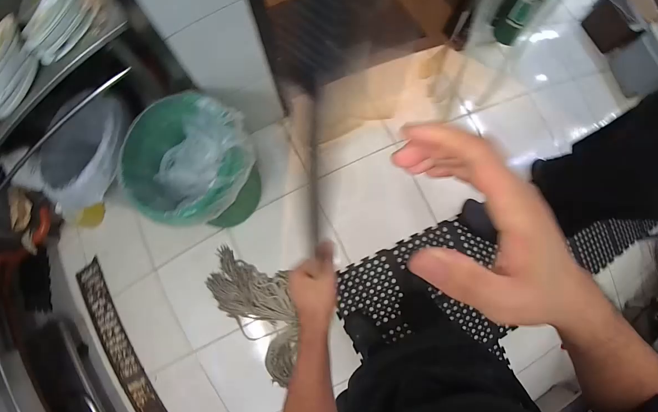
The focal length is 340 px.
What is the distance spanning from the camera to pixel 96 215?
1.425 m

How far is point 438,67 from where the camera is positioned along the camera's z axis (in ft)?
4.677

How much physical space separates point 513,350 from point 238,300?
122.0cm

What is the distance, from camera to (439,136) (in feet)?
0.602

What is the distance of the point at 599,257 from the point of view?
1.346 meters

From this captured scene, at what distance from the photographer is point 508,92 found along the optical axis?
1455mm

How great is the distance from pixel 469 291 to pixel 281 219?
131.8 centimetres

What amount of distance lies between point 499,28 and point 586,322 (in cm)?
153.9

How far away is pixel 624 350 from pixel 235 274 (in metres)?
1.345

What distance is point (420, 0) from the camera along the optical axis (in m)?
1.549

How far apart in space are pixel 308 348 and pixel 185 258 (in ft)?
3.512

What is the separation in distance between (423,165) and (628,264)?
6.246ft

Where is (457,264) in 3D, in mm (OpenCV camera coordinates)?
(65, 29, 162)

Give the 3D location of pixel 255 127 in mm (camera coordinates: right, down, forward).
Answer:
(-311, -329, 1378)

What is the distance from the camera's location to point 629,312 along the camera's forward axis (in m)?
1.248

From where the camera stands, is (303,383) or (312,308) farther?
(312,308)

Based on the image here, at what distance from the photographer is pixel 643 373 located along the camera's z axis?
7.12 inches

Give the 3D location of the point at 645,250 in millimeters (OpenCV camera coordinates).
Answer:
(1769, 183, 1298)

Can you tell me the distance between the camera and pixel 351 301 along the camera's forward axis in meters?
1.362
